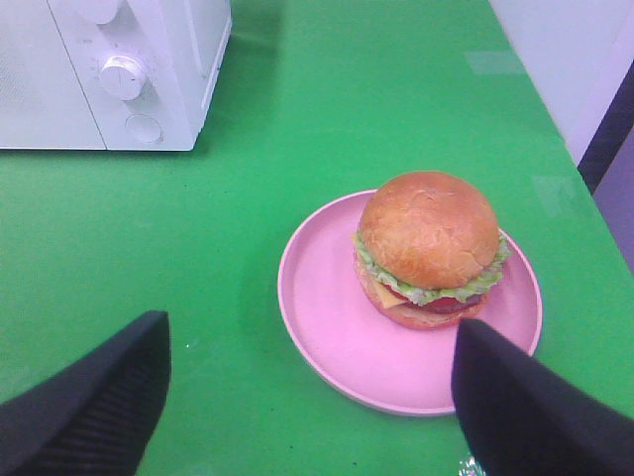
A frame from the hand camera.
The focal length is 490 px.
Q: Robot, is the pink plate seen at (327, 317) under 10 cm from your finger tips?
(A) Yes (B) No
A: (B) No
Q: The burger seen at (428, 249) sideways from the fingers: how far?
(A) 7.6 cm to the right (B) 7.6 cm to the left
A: (A) 7.6 cm to the right
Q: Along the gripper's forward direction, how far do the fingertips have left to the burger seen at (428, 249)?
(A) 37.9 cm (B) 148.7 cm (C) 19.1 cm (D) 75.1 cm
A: (C) 19.1 cm
